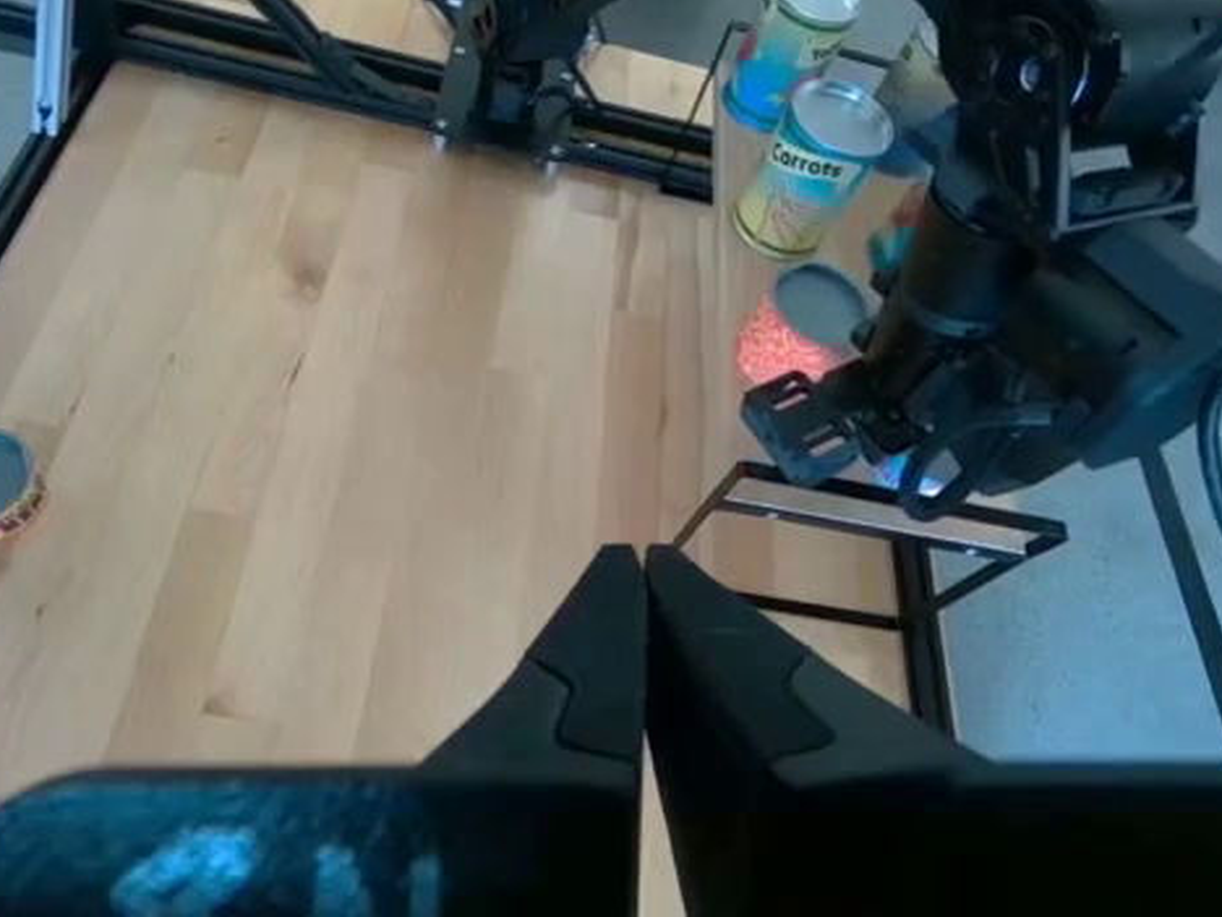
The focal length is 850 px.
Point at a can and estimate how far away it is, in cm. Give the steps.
Location: (771, 45)
Endpoints: (751, 29), (824, 65)
Apparent size = sqrt((824 - 751)^2 + (65 - 29)^2) = 81 px
Physical size ≈ 5.9 cm
Depth = focal length * physical size / apparent size = 850 * 5.9 / 81 = 61.9 cm
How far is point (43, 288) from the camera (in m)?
0.631
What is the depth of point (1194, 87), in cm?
29.3
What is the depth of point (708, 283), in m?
0.774
